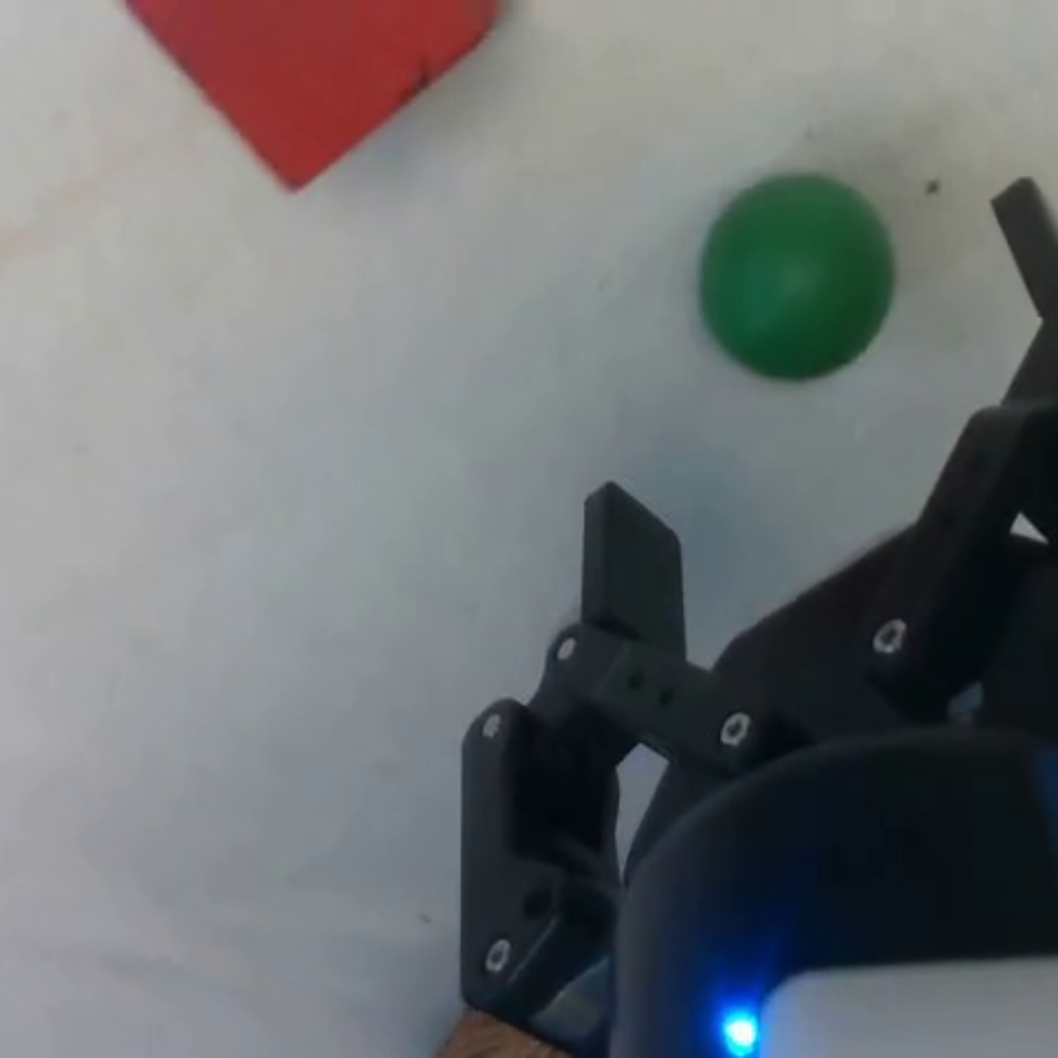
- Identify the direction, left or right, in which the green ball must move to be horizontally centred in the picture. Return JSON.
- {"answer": "left"}
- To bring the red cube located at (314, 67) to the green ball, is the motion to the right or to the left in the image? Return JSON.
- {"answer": "right"}
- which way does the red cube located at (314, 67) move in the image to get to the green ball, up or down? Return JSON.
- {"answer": "down"}
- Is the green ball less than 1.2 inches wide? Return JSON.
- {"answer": false}
